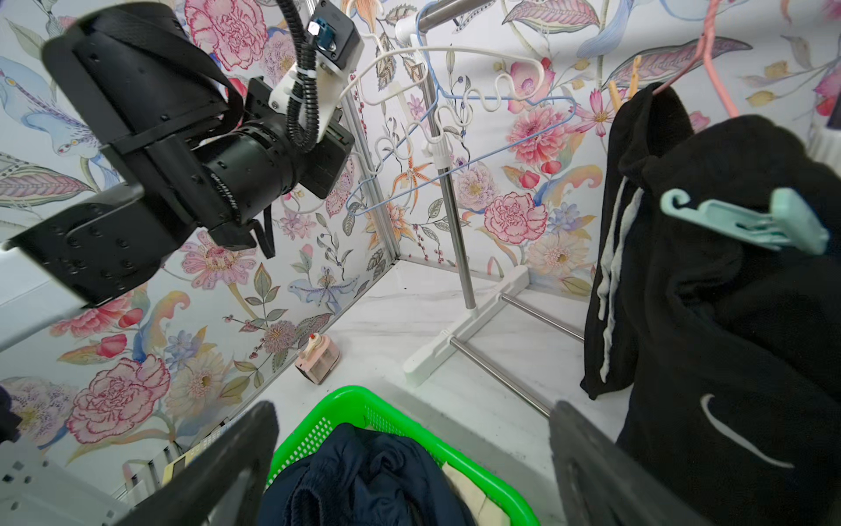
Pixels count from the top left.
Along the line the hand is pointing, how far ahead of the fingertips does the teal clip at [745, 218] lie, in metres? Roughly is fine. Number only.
0.08

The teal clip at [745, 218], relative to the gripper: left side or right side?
right

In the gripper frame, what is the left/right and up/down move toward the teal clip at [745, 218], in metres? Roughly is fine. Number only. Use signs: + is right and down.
[0.17, -0.04]

